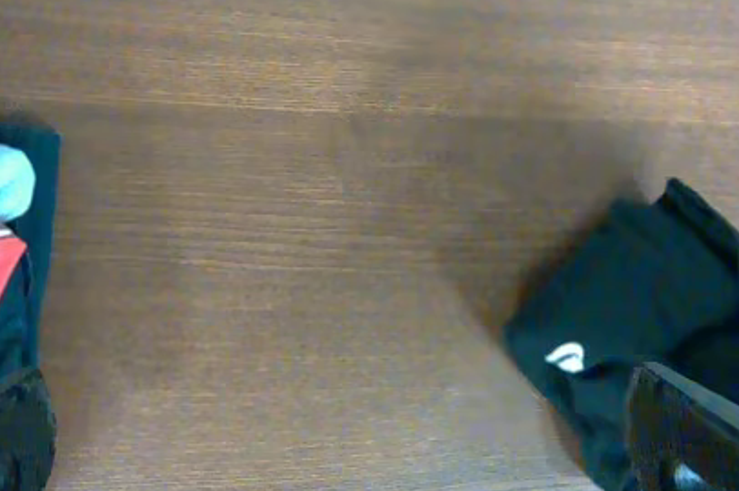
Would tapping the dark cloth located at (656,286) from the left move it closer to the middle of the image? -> no
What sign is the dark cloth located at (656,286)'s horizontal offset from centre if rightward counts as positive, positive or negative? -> positive
